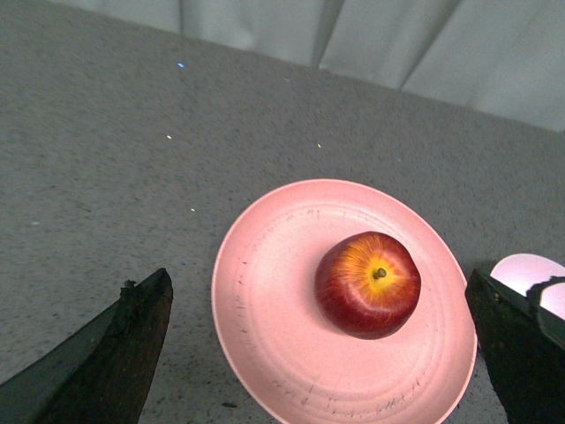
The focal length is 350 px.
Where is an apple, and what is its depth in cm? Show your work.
Position in the image: (368, 283)
Opposite edges: (331, 322), (405, 248)
Size in pixels = sqrt((405 - 331)**2 + (322 - 248)**2) = 105 px
Real size ~ 7.7 cm
Depth = focal length * real size / size in pixels = 350 * 7.7 / 105 = 25.7 cm
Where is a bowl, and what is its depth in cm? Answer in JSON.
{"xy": [527, 269], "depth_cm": 33.4}
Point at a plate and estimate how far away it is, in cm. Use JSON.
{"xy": [266, 292], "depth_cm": 30.1}
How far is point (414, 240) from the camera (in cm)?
34.4
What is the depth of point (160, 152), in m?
0.37
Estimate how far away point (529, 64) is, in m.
0.47
